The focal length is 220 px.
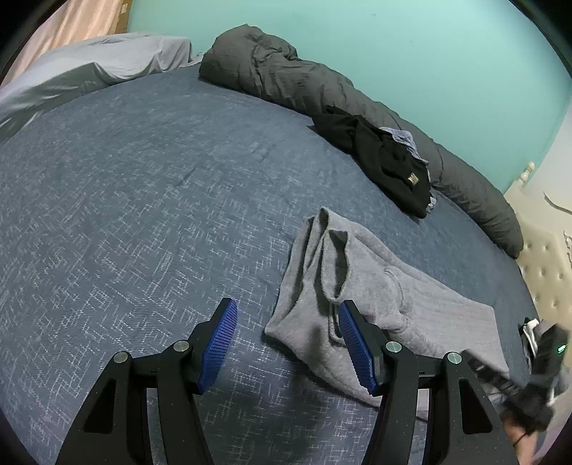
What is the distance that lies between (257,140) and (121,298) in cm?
36.6

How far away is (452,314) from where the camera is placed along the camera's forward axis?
0.853 feet

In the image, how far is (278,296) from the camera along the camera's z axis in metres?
0.203

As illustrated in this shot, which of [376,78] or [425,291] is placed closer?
[425,291]

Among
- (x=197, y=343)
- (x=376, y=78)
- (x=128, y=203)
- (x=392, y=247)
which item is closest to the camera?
(x=197, y=343)

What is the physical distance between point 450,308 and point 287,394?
0.282 m

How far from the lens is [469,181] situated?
679 millimetres

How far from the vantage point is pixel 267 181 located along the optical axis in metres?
0.317

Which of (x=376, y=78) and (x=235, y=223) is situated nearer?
(x=235, y=223)

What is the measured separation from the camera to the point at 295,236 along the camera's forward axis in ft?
0.865

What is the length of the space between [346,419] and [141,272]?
0.227 meters

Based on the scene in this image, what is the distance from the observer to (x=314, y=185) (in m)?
0.358

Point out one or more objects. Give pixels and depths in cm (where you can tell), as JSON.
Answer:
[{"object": "pale sheet", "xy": [89, 68]}, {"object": "blue bedspread", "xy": [142, 200], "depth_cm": 20.5}, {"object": "rolled dark grey duvet", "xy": [286, 72], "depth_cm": 52.9}, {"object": "grey knit garment", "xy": [378, 286], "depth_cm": 18.2}, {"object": "tufted headboard", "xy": [547, 264]}]

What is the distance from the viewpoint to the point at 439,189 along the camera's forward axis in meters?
0.705

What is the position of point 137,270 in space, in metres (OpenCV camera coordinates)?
(-0.129, 0.023, 0.159)

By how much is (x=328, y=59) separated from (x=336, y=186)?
81.5 centimetres

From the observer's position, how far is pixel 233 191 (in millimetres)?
274

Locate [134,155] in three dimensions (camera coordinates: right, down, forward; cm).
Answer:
(-22.0, -12.8, 24.2)
